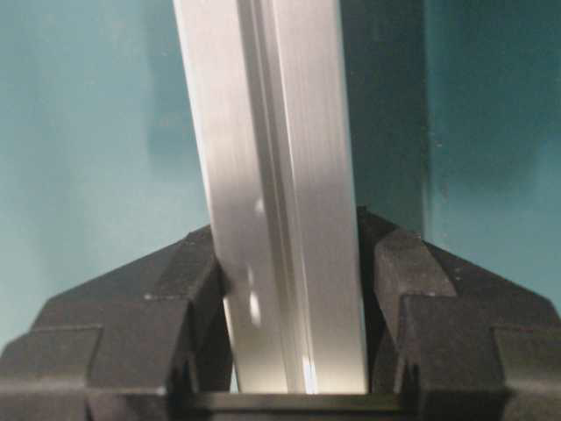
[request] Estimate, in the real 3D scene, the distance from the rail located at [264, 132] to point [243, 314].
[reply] 1.5 inches
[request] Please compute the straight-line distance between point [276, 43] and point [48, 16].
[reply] 3.3 inches
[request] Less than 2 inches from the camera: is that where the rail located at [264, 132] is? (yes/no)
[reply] No
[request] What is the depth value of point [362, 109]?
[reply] 6.2 inches
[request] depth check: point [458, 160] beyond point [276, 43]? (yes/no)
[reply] Yes
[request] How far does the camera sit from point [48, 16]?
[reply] 6.1 inches
